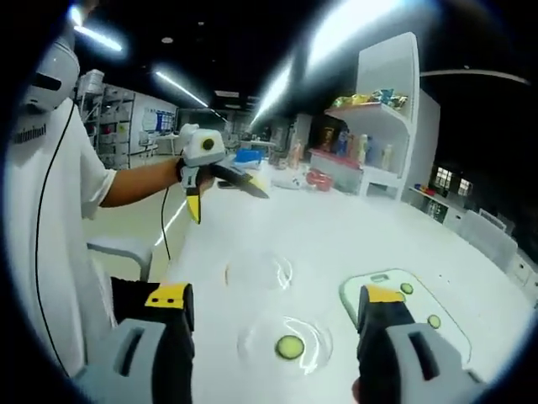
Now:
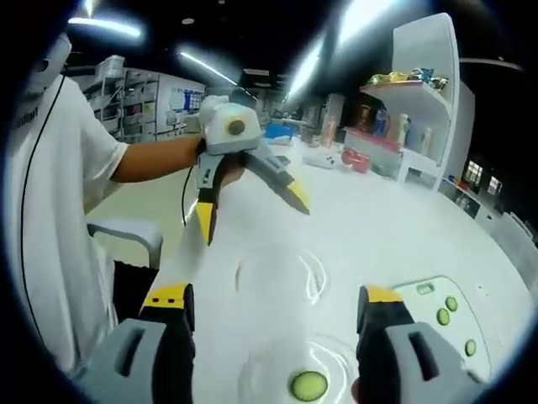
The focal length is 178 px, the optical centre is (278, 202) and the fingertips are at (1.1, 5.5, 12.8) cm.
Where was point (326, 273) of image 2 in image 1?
[293, 268]
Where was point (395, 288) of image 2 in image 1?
[351, 278]
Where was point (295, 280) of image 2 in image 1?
[270, 273]
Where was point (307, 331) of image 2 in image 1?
[283, 308]
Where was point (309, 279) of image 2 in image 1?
[279, 272]
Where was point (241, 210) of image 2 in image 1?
[222, 223]
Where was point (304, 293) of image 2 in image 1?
[277, 282]
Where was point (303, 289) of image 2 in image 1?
[276, 279]
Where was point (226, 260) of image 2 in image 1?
[216, 264]
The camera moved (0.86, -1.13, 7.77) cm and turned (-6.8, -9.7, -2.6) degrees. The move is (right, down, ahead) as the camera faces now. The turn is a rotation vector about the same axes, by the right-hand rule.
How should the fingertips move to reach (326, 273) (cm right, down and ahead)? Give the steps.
Same point in image 1: (293, 268)
Lens distortion: too large to triangulate
Depth by eye: about 21.5 cm
Right of the camera: about 6.3 cm
Down from the camera: about 9.4 cm
From the fingertips = (right, down, depth) - fingertips = (6.3, 9.4, 21.5) - (1.1, 5.5, 12.8) = (5.2, 3.9, 8.7) cm
Would closing now pinch that exact spot? no
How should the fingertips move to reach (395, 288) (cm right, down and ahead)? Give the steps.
Same point in image 1: (351, 278)
Lens distortion: too large to triangulate
Depth by eye: about 18.7 cm
Right of the camera: about 16.4 cm
Down from the camera: about 12.0 cm
From the fingertips = (right, down, depth) - fingertips = (16.4, 12.0, 18.7) - (1.1, 5.5, 12.8) = (15.3, 6.5, 5.9) cm
Would closing now pinch that exact spot? no
